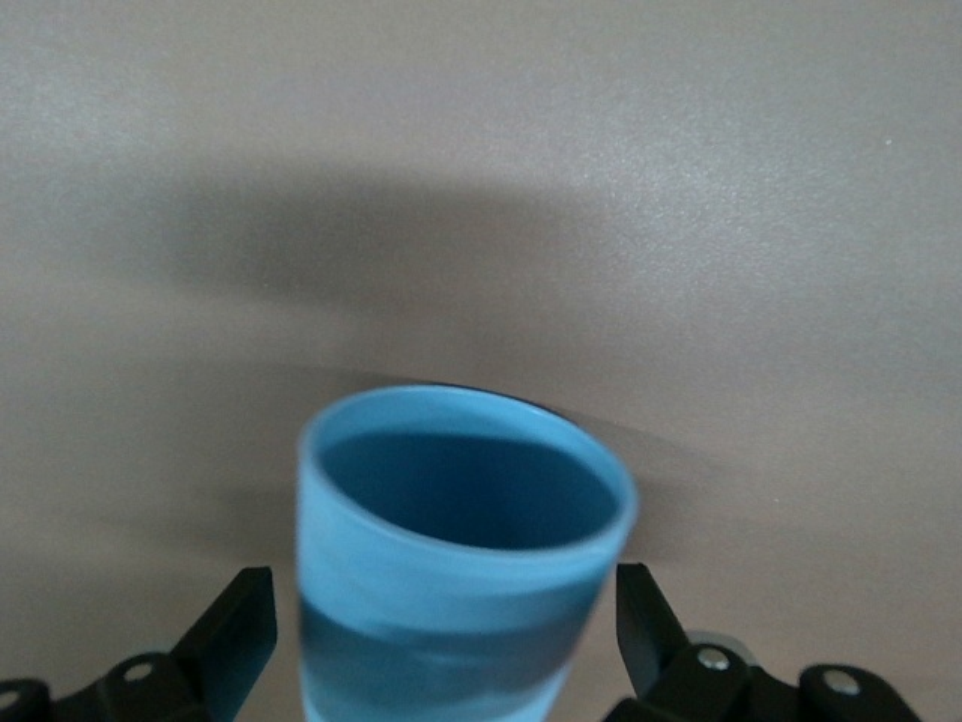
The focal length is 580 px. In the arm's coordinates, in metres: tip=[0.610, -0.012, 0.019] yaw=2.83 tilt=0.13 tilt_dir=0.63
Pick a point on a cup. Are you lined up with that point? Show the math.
Cup: pixel (466, 519)
Going straight down, the gripper lands at: (446, 575)
Offset right in the image ≈ 0.005 m
Offset up in the image ≈ 0.010 m
Image right, in the arm's axes = (cos(yaw), sin(yaw)) = (cos(2.83), sin(2.83)) = (-0.952, 0.307)
Image up, in the arm's axes = (-sin(yaw), cos(yaw)) = (-0.307, -0.952)
Move = offset right * image right + offset up * image up = 0.005 * (-0.952, 0.307) + 0.010 * (-0.307, -0.952) = (-0.008, -0.008) m
Goal = tip + move = (0.610, -0.012) + (-0.008, -0.008) = (0.602, -0.020) m
Length of the move = sqrt((-0.008)^2 + (-0.008)^2) = 0.011 m
Lined up (within 0.02 m)? 0.011 < 0.02, so yes
